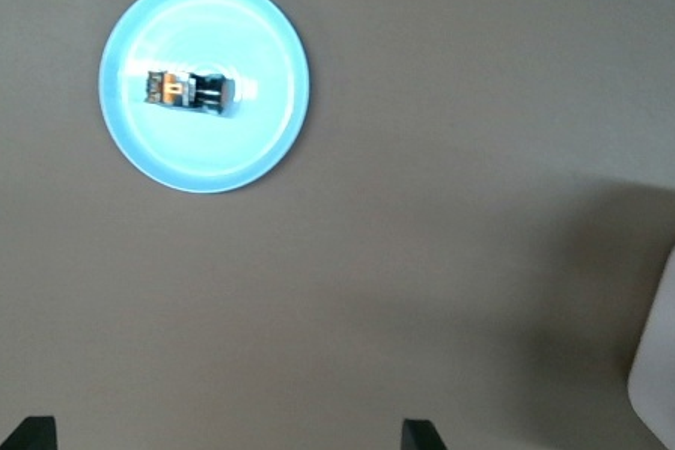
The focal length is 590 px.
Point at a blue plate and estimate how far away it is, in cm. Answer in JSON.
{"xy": [195, 24], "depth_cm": 51.3}
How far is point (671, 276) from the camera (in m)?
0.485
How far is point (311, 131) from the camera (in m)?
0.524
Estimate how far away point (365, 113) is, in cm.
51.6
